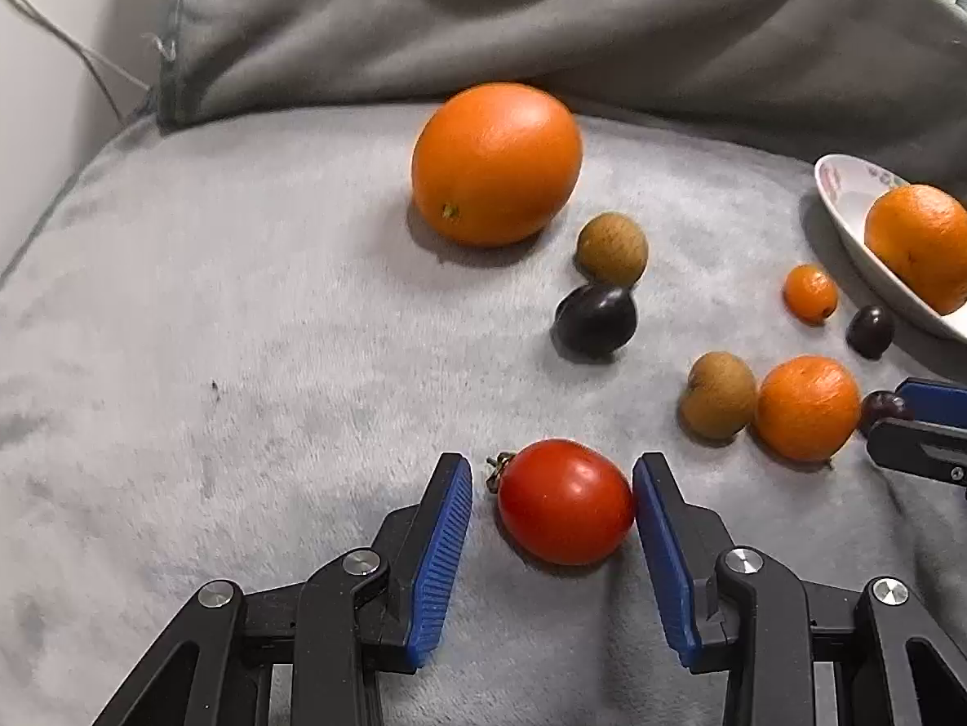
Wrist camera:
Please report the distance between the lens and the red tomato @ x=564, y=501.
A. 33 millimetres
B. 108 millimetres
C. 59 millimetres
B
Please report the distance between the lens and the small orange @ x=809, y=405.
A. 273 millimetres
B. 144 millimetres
B
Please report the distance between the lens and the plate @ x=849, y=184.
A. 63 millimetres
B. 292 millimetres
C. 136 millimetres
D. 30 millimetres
B
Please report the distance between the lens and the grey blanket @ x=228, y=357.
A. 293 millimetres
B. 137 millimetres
B
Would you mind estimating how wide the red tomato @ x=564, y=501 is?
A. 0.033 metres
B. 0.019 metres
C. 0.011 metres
A
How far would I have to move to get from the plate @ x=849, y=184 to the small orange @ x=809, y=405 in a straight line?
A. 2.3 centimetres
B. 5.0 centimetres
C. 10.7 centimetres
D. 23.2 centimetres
D
